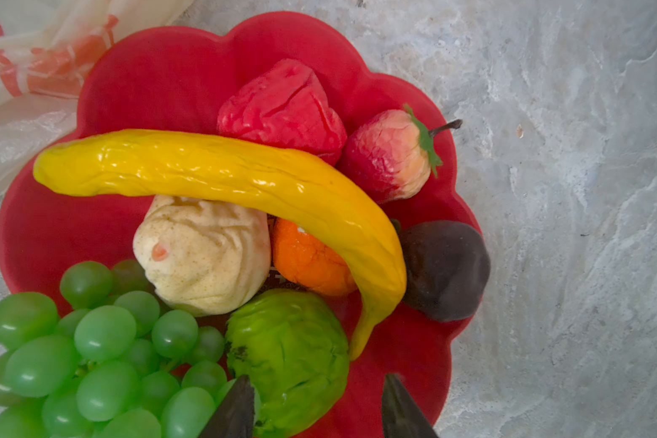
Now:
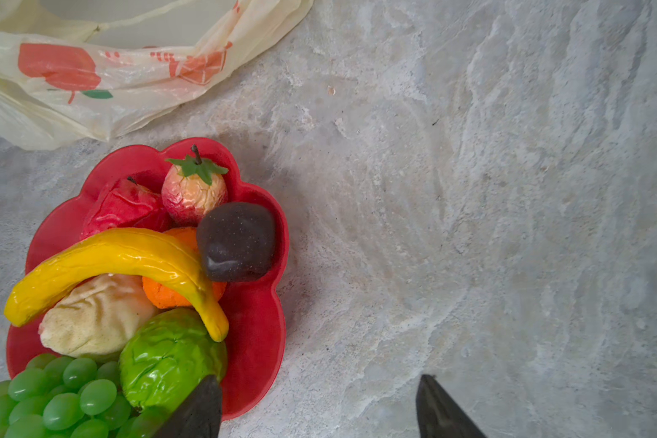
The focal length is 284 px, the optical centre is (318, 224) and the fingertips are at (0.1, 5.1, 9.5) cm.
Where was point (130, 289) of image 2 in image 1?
[267, 238]
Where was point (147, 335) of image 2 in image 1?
[300, 330]
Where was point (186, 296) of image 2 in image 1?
[373, 307]
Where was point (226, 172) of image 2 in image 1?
[439, 165]
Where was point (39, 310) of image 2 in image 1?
[122, 194]
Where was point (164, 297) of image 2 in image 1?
[312, 275]
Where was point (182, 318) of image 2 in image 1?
[329, 317]
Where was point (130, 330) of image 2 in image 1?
[249, 295]
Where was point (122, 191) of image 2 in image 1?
[319, 98]
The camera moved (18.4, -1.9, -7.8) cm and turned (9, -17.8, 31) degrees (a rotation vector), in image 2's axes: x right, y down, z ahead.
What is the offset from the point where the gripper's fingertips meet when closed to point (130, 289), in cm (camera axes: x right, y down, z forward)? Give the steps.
In image 1: (267, 238)
Lens distortion: small
With the camera's turn undone = (267, 238) rotated by (-9, 17.8, -31) degrees = (379, 283)
Disparity in x = 379 - 130 = 249 px
Pixels from centre = 379 - 318 = 61 px
Depth = (focal length × move right - pixels from centre × move ahead) / disparity = (284 × 18.4 - 61 × (-7.8)) / 249 = (5225.6 - (-475.8)) / 249 = 5701.4 / 249 = 22.9 cm
Right of the camera ≈ -15.2 cm
Down from the camera ≈ 4.9 cm
From the fingertips = (right, down, depth) - fingertips = (-15.2, 4.9, 22.9) - (0.1, 5.1, 9.5) = (-15.3, -0.2, 13.4) cm
If I closed now, would that point be between the fingertips? no
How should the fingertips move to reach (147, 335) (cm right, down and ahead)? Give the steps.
In image 1: (300, 330)
Lens distortion: small
With the camera's turn undone = (300, 330) rotated by (-9, 17.8, -31) degrees = (467, 359)
Disparity in x = 467 - 147 = 320 px
Pixels from centre = 467 - 318 = 149 px
Depth = (focal length × move right - pixels from centre × move ahead) / disparity = (284 × 18.4 - 149 × (-7.8)) / 320 = (5225.6 - (-1162.2)) / 320 = 6387.8 / 320 = 20.0 cm
Right of the camera ≈ -12.0 cm
Down from the camera ≈ 7.3 cm
From the fingertips = (right, down, depth) - fingertips = (-12.0, 7.3, 20.0) - (0.1, 5.1, 9.5) = (-12.1, 2.2, 10.5) cm
If I closed now, would that point be between the fingertips? no
